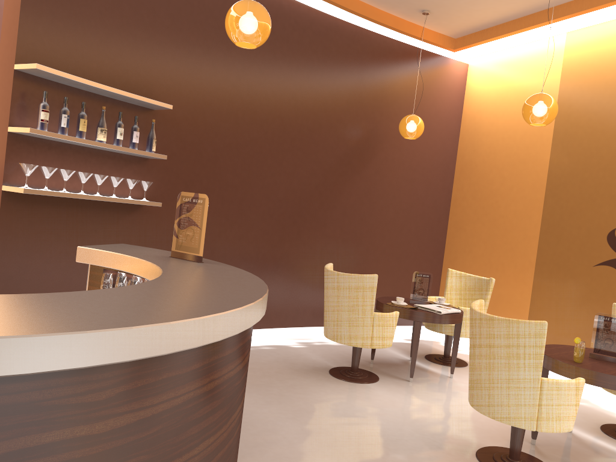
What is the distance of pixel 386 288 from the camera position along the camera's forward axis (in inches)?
279

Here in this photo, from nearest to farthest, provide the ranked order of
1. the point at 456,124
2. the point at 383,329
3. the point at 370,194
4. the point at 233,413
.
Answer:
the point at 233,413, the point at 383,329, the point at 370,194, the point at 456,124

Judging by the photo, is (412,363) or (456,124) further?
(456,124)

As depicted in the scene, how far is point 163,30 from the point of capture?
15.9 ft

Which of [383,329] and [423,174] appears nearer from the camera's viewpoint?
[383,329]

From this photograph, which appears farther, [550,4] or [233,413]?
[550,4]

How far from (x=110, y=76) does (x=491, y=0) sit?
4.06m

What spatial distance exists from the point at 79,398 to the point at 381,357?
4705mm

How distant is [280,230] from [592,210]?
3352 mm

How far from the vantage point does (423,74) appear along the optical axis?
7.07 m

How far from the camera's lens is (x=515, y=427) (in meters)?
3.47

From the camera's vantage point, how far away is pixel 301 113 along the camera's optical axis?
20.1 ft

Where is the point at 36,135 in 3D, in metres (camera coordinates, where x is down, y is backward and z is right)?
(-0.69, -3.82, -1.94)

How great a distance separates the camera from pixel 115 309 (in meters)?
1.69

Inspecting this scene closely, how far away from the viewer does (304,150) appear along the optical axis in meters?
6.19

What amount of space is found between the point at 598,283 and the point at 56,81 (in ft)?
17.7

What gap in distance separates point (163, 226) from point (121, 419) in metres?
3.67

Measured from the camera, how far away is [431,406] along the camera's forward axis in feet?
14.6

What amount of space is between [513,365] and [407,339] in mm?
3785

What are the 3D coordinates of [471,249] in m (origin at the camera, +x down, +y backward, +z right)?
(0.25, -7.07, 2.17)

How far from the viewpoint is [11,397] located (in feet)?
4.38

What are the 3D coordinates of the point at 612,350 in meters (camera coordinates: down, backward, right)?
(0.85, -3.81, 2.18)

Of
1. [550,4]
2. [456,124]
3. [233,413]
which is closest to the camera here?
[233,413]
